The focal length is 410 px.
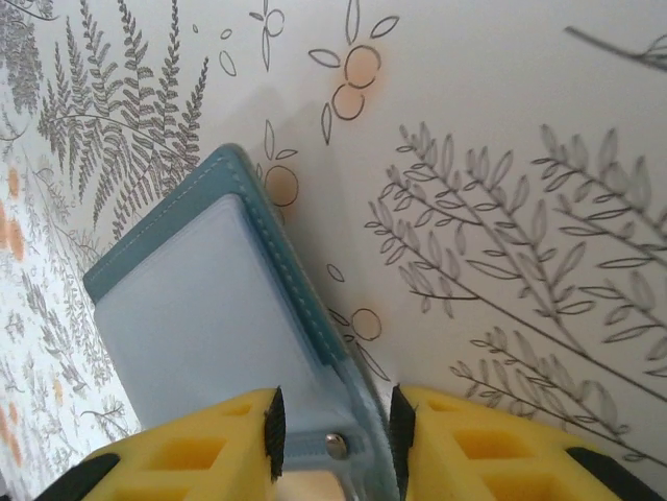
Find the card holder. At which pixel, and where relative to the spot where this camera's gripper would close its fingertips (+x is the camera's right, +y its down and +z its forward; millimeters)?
(198, 314), offset (-41, -17, 24)

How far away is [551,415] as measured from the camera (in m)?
0.074

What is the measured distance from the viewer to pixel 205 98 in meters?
0.126

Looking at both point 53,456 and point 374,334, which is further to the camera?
point 53,456

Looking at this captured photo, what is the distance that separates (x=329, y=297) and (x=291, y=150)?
0.039 m

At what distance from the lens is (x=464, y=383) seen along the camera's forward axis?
8.4cm

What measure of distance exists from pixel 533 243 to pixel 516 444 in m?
0.034

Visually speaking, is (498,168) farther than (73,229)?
No

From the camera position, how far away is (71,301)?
0.221 metres

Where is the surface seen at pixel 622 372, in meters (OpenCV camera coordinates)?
(0.047, 0.020, 0.066)

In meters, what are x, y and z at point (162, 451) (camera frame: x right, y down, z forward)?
(-0.028, 0.032, 0.065)

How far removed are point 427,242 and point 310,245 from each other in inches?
1.31

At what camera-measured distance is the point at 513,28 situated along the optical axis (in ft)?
0.231

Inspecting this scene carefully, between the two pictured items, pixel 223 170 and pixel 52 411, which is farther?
pixel 52 411

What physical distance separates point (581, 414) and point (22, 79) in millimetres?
299

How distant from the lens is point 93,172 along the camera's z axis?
18.4 centimetres

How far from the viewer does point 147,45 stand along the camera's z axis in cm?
14.3

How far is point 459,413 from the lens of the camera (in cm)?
7.5

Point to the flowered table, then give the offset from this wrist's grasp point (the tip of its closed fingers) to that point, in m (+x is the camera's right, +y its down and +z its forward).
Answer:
(500, 125), offset (0.029, -0.058, -0.020)
